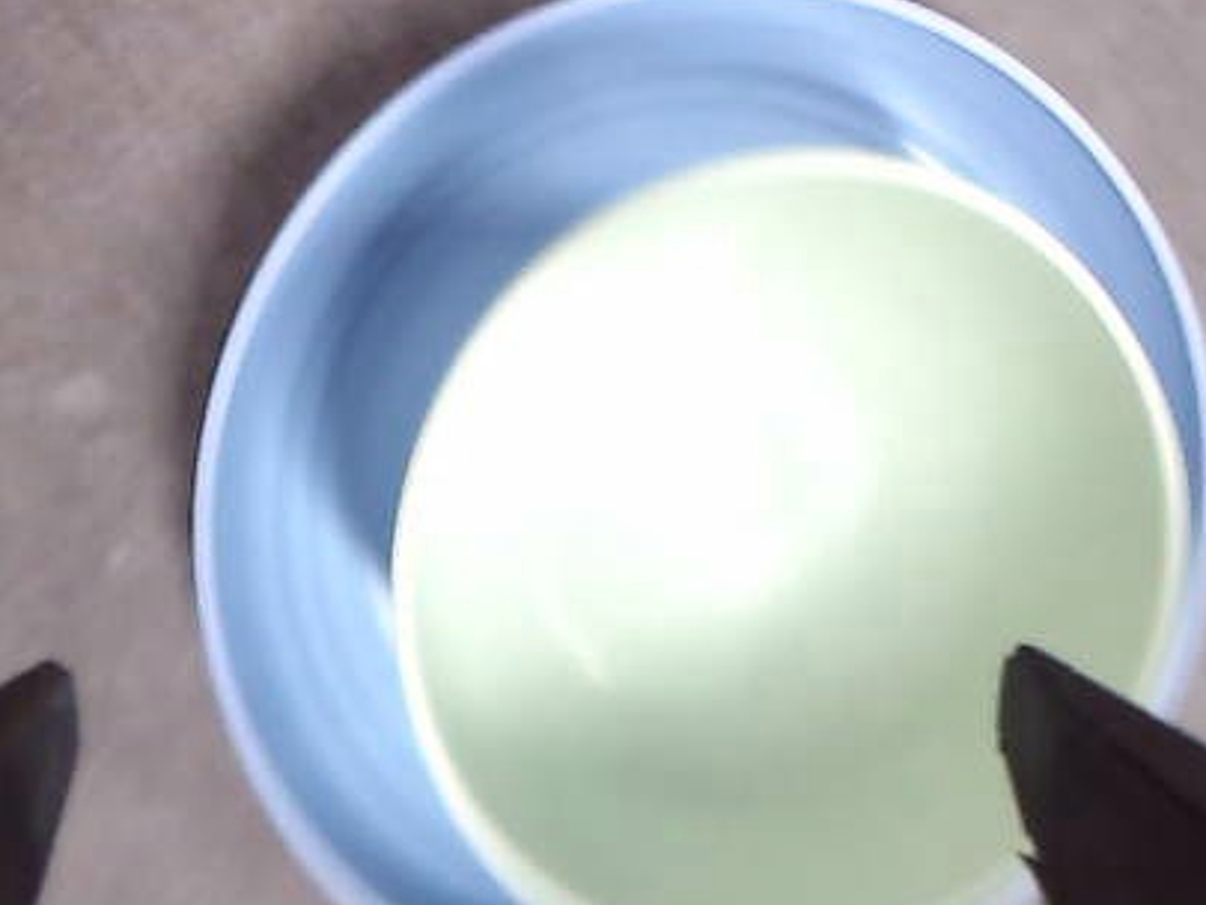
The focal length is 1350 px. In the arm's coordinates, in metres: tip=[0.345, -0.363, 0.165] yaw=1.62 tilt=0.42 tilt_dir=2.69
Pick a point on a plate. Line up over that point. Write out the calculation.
Plate: at (314, 516)
Where the gripper would land: (428, 561)
Gap right in the picture ≈ -0.016 m
Gap up in the picture ≈ 0.004 m
Picture right, in the arm's axes = (cos(yaw), sin(yaw)) = (cos(1.62), sin(1.62)) = (-0.049, 0.999)
Picture up, in the arm's axes = (-sin(yaw), cos(yaw)) = (-0.999, -0.049)
Move = gap right × picture right + gap up × picture up = -0.016 × (-0.049, 0.999) + 0.004 × (-0.999, -0.049) = (-0.003, -0.016) m
Goal = tip + move = (0.345, -0.363) + (-0.003, -0.016) = (0.342, -0.379) m
Length of the move = √((-0.003)² + (-0.016)²) = 0.016 m
Already lined up (within 0.02 m)? 0.016 < 0.02, so yes
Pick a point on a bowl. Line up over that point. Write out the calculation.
Bowl: at (790, 546)
Where the gripper would land: (428, 561)
Gap right in the picture ≈ 0.082 m
Gap up in the picture ≈ -0.006 m
Picture right, in the arm's axes = (cos(yaw), sin(yaw)) = (cos(1.62), sin(1.62)) = (-0.049, 0.999)
Picture up, in the arm's axes = (-sin(yaw), cos(yaw)) = (-0.999, -0.049)
Move = gap right × picture right + gap up × picture up = 0.082 × (-0.049, 0.999) + (-0.006) × (-0.999, -0.049) = (0.002, 0.082) m
Goal = tip + move = (0.345, -0.363) + (0.002, 0.082) = (0.347, -0.281) m
Length of the move = √(0.002² + 0.082²) = 0.082 m
Already lined up (within 0.02 m)? 0.082 ≥ 0.02, so no
